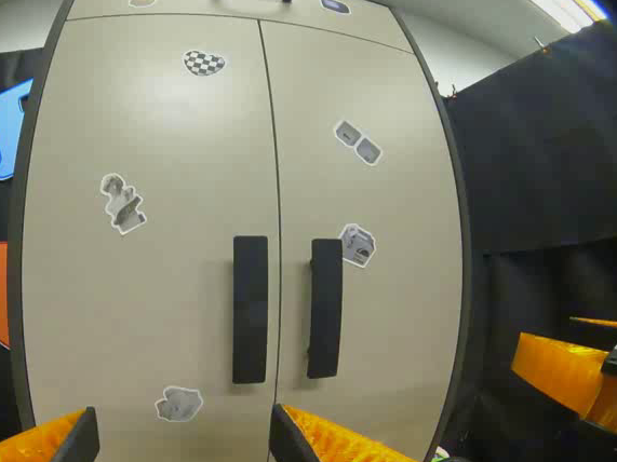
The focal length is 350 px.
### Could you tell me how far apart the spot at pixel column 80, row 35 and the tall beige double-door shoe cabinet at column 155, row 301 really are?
About 360 millimetres, straight-line.

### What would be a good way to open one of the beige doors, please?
Grip its handle and pull gently

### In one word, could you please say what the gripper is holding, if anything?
Nothing

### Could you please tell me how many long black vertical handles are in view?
Two handles

